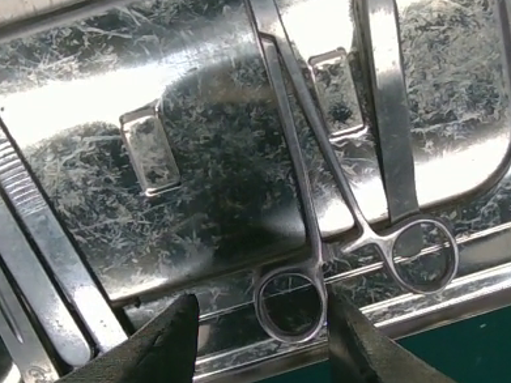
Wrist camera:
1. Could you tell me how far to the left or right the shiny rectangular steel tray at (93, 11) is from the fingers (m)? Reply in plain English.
For the shiny rectangular steel tray: 0.048 metres to the left.
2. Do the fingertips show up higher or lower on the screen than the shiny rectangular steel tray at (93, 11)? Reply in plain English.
In the photo, the fingertips appear lower than the shiny rectangular steel tray at (93, 11).
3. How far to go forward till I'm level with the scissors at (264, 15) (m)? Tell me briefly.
About 0.061 metres.
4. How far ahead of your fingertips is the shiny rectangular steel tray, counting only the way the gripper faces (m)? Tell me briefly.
About 0.060 metres.
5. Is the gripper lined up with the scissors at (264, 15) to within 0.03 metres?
No.
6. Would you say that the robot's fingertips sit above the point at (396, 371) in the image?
Yes.
